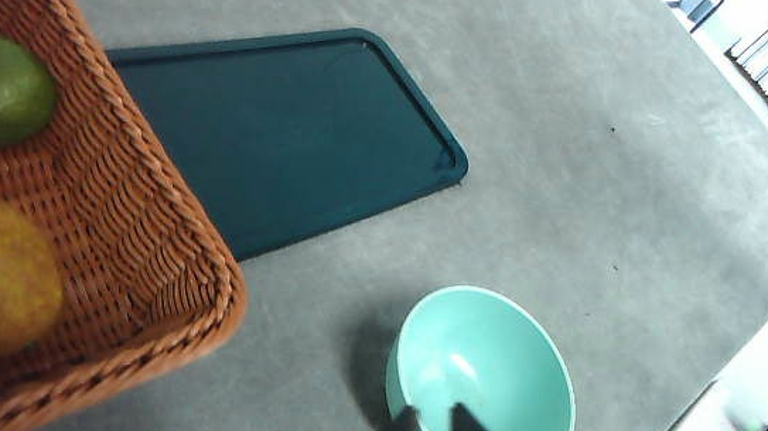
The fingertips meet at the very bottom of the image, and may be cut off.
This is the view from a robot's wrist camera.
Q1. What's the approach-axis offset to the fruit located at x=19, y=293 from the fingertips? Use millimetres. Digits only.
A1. 146

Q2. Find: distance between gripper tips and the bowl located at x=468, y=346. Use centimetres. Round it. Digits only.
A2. 30

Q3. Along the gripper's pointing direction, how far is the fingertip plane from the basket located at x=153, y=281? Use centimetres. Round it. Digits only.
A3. 20

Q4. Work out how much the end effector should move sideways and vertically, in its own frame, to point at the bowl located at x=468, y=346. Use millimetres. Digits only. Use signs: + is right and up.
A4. 20, -124

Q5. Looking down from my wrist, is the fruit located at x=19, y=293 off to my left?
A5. yes

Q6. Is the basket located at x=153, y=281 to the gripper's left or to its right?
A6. left

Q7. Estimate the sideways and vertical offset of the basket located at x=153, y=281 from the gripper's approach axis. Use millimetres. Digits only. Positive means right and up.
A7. -143, -48

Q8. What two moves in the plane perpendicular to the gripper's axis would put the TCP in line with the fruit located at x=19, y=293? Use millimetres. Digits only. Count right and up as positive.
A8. -176, -33

